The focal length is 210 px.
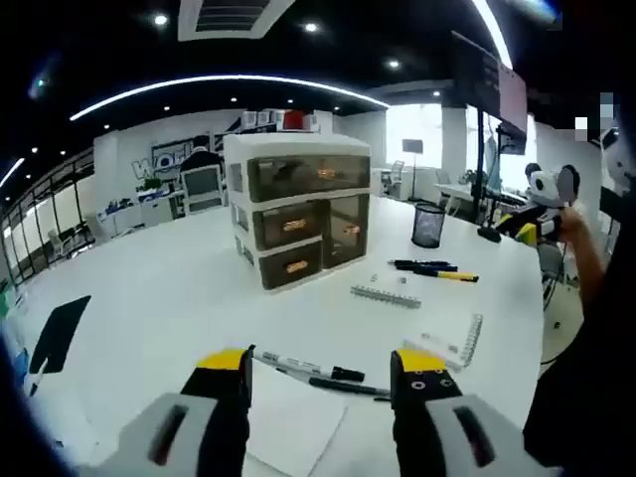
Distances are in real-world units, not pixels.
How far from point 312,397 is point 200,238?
0.578 meters

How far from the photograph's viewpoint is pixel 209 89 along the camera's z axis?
2.910m

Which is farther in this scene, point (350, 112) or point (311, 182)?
point (350, 112)

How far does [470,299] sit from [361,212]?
260mm

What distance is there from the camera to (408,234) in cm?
57.8

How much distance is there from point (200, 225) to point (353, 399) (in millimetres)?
779

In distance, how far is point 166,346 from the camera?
0.205 metres

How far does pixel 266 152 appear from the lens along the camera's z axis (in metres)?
0.244

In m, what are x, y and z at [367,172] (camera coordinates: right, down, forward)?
(0.083, -0.148, 0.361)

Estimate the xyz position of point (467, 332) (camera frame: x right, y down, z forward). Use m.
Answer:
(0.200, 0.110, 0.223)

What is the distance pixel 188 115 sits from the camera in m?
3.443

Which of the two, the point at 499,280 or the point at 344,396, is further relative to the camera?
the point at 499,280

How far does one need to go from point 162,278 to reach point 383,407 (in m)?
0.465

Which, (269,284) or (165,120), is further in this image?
(165,120)

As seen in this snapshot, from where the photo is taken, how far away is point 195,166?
1.878 m

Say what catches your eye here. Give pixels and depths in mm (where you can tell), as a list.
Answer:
- black-and-white marker pen [303, 366]: 196 mm
- white tabletop [149, 288]: 321 mm
- black mesh pen cup [428, 225]
- thin black pen [343, 385]: 176 mm

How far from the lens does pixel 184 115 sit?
3.378 m

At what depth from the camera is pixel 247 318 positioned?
274 mm
